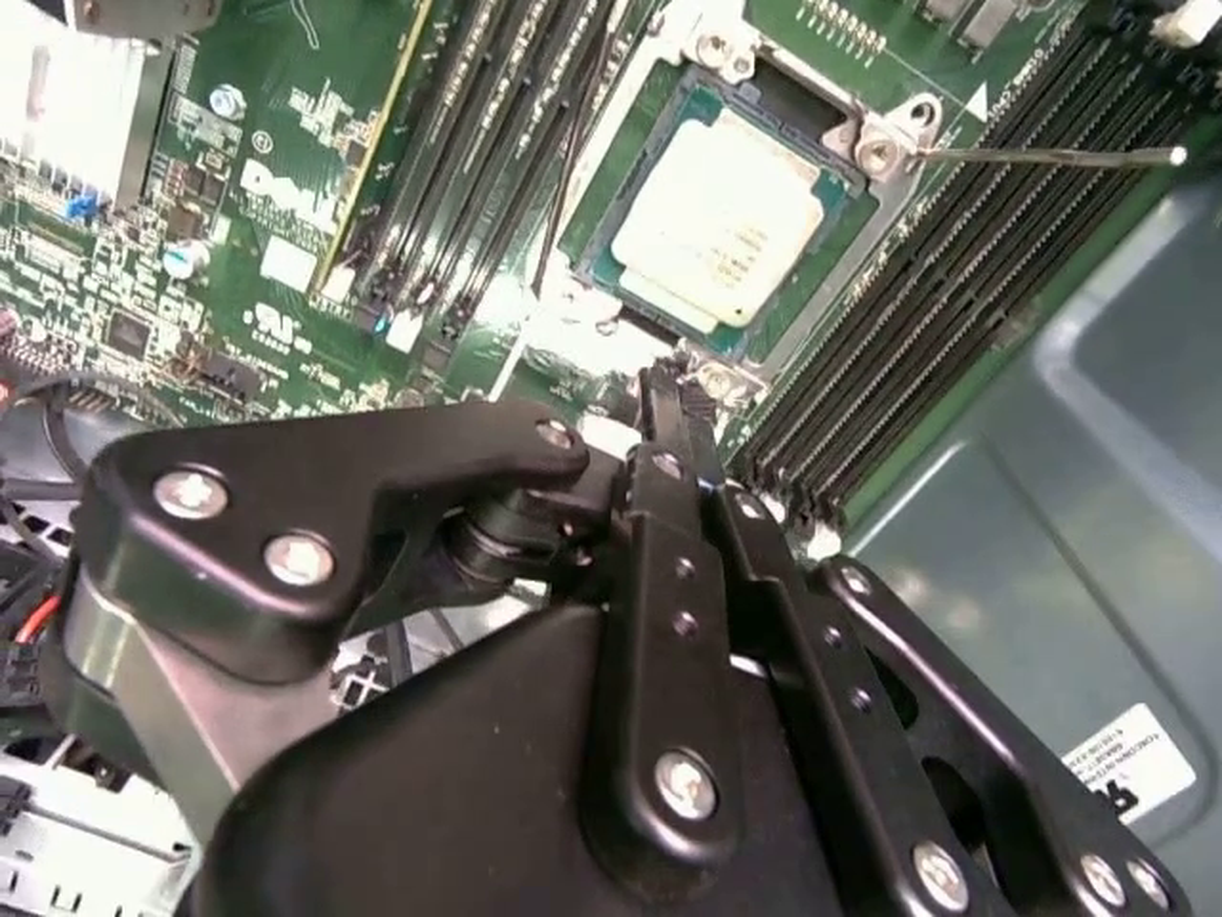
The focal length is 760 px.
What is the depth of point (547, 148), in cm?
18.6
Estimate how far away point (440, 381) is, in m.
0.223
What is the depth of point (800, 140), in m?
0.179
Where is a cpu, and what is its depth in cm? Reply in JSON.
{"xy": [716, 222], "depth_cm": 18.6}
